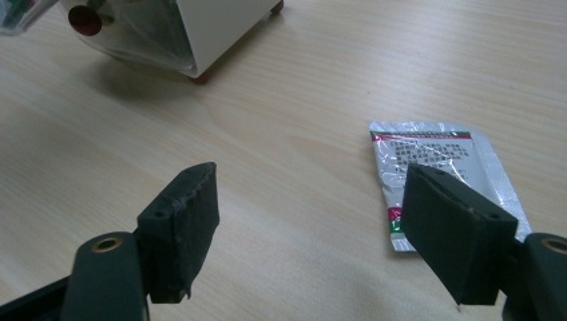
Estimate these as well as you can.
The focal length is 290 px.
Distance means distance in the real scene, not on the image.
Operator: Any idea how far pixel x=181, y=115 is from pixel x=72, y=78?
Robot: 11.4 cm
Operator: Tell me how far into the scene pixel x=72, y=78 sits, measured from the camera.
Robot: 23.9 cm
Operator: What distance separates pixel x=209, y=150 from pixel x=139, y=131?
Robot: 5.4 cm
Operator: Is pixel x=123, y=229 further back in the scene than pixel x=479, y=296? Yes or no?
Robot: Yes
